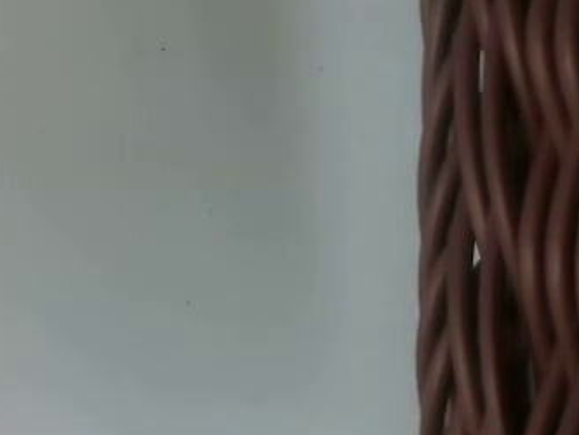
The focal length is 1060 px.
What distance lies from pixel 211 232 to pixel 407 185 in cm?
7.9

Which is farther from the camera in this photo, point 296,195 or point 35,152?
point 296,195

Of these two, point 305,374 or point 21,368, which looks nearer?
point 21,368

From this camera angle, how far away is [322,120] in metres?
0.369

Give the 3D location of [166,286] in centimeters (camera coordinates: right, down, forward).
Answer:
(-4.0, 2.2, 34.3)

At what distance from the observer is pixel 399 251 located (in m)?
0.389

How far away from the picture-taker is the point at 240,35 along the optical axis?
35.1 cm

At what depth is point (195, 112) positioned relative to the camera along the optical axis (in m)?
0.345

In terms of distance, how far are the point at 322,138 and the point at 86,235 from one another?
0.091 m

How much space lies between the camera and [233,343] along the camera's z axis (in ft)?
1.169

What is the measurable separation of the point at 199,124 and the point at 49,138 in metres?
0.051

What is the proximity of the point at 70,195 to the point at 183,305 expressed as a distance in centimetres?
5.3

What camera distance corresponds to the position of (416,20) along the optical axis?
0.385 metres

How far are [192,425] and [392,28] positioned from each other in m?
0.154

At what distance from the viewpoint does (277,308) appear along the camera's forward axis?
36.4 cm

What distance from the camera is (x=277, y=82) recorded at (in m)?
0.359

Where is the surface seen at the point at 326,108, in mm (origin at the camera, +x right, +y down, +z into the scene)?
(12, -37, 369)

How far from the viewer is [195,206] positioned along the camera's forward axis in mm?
346

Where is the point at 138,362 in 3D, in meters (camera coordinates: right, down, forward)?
(-0.049, 0.047, 0.339)

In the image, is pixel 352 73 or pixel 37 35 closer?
pixel 37 35

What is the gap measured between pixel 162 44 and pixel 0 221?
0.250 ft
